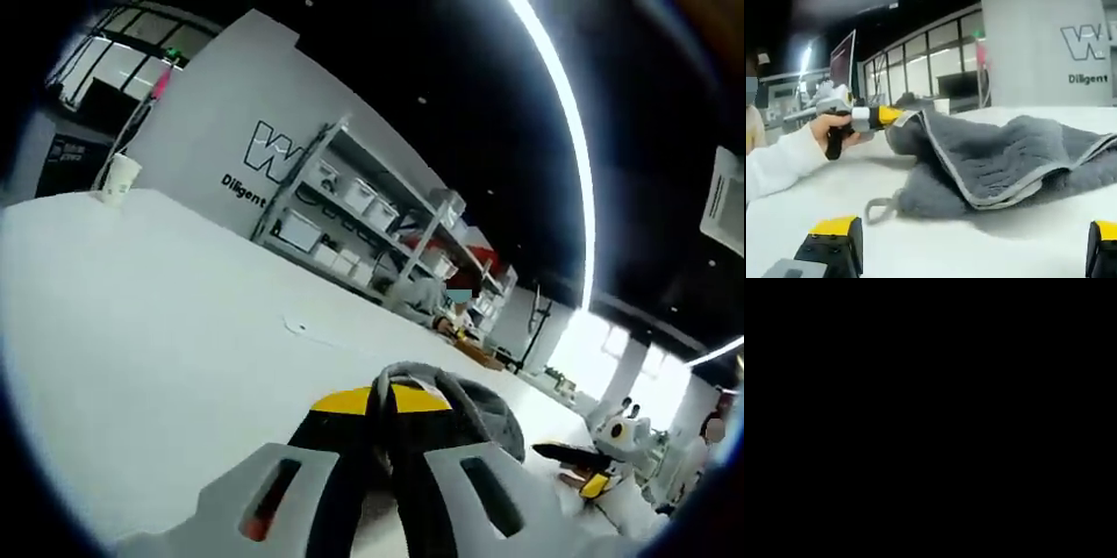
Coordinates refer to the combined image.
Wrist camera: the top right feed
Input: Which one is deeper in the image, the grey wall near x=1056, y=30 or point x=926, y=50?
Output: Point x=926, y=50 is more distant.
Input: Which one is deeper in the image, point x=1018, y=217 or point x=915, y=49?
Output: Point x=915, y=49 is more distant.
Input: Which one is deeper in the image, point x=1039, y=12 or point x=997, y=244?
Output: Point x=1039, y=12 is more distant.
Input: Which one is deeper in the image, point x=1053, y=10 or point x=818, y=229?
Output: Point x=1053, y=10 is more distant.
